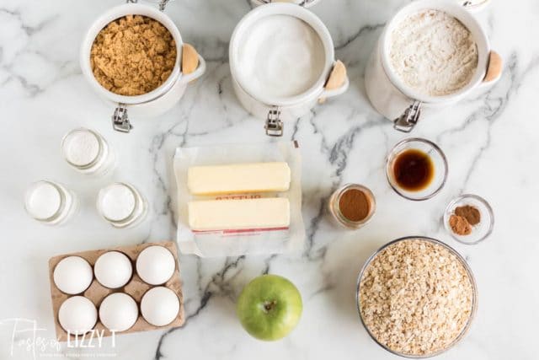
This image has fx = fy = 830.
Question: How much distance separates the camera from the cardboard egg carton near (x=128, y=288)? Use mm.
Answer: Roughly 957 mm

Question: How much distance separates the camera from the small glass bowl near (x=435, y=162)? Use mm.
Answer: Roughly 995 mm

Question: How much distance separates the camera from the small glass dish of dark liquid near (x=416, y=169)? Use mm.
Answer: Roughly 999 mm

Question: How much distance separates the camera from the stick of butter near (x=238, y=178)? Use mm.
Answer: Roughly 963 mm

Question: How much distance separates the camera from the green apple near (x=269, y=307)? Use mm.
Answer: Roughly 933 mm

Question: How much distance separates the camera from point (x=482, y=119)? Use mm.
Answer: Roughly 1021 mm

